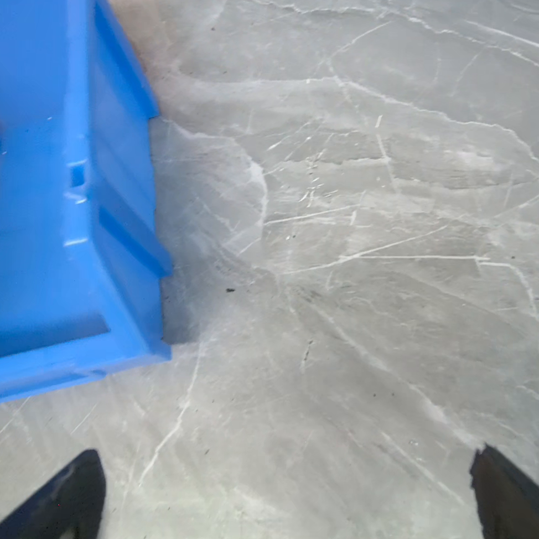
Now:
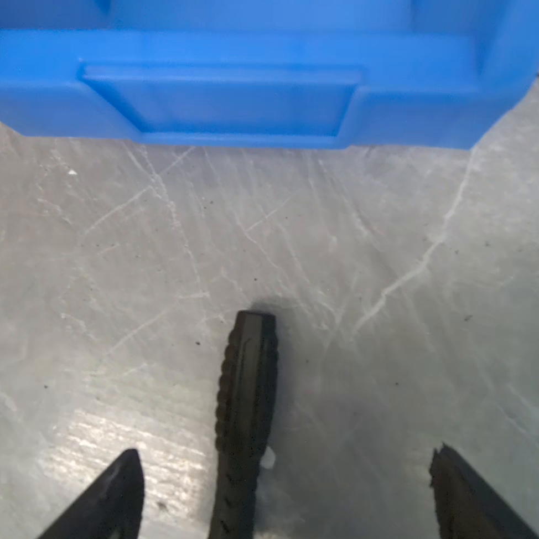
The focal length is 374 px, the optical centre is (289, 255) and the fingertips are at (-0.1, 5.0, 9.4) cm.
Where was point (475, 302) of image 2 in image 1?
[210, 440]
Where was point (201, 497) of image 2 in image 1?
out of view
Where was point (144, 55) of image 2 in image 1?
out of view
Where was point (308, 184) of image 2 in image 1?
[107, 391]
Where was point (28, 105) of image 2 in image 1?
out of view
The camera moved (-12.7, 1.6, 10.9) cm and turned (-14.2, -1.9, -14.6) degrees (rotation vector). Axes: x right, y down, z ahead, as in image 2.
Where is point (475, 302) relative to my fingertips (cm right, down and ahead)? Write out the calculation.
Same point in image 1: (210, 440)
Lens distortion: small
With the camera's turn undone = (210, 440) rotated by (14.2, 1.9, 14.6) degrees = (199, 314)
Disparity in x = 199 - 475 = -276 px
Pixels from centre = 199 - 289 = -90 px
Depth = (focal length * move right - pixels from centre * move ahead) / disparity = (374 * (-12.7) - (-90) * 10.9) / (-276) = (-4749.8 - (-981)) / (-276) = -3768.8 / (-276) = 13.7 cm
Right of the camera = (x - centre x) * depth / focal length = (475 - 289) * 13.7 / 374 = 6.8 cm
Down from the camera = (y - centre y) * depth / focal length = (302 - 255) * 13.7 / 374 = 1.7 cm
From the fingertips = (right, down, depth) - fingertips = (6.8, 1.7, 13.7) - (-0.1, 5.0, 9.4) = (6.9, -3.3, 4.3) cm
Between the fingers? no
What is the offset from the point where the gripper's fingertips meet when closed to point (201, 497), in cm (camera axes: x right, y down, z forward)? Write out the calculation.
Same point in image 1: out of view, so can't triangulate
Depth ≈ 13.4 cm
Right of the camera ≈ -3.1 cm
Down from the camera ≈ 8.2 cm
From the fingertips = (right, down, depth) - fingertips = (-3.1, 8.2, 13.4) - (-0.1, 5.0, 9.4) = (-3.0, 3.2, 4.0) cm
Between the fingers? no
